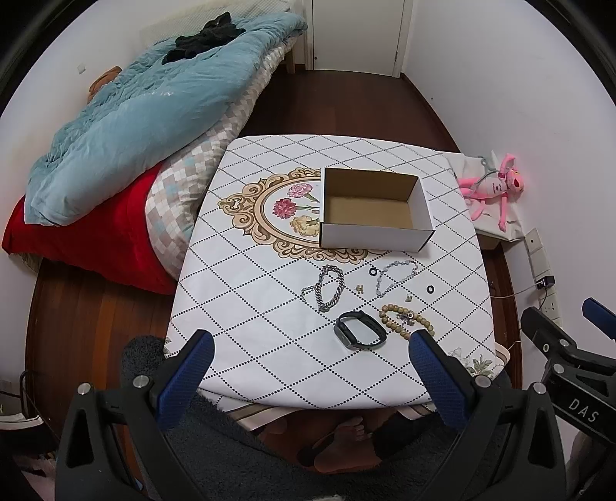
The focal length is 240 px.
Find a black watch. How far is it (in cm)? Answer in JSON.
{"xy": [343, 333], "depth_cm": 29.5}
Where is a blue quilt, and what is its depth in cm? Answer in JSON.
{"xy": [154, 106], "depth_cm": 36.3}
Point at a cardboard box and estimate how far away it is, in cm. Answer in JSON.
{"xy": [369, 209], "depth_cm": 41.1}
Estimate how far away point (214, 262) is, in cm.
37.2
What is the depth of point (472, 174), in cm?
78.5
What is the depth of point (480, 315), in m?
0.323
